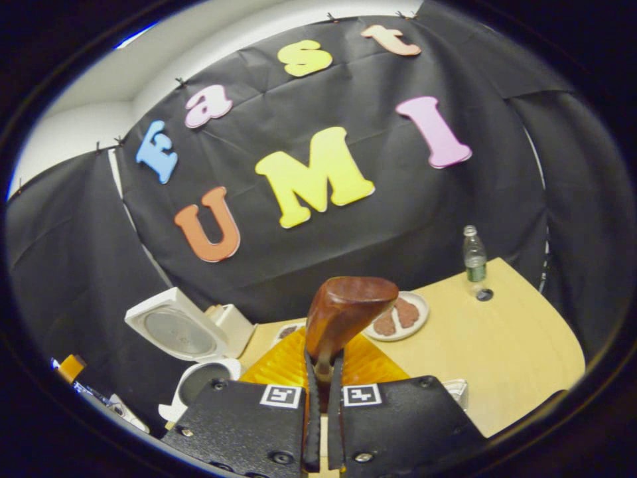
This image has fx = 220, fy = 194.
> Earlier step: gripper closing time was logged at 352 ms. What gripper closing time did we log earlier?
352 ms
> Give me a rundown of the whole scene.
Fisheye view of a black gripper with two square markers on it, holding a brown wooden-looking handle over a light wood table. On the table are a dish with brownish food-like pieces, a clear bottle and a white appliance with its lid open. Behind it, a black curtain carries big colourful letters spelling Fast UMI.
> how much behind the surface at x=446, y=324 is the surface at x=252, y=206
347 millimetres.
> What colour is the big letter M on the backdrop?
The M is yellow.
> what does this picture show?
A gripper holding a brown handle over a light wood table, with a black backdrop of colourful letters behind.
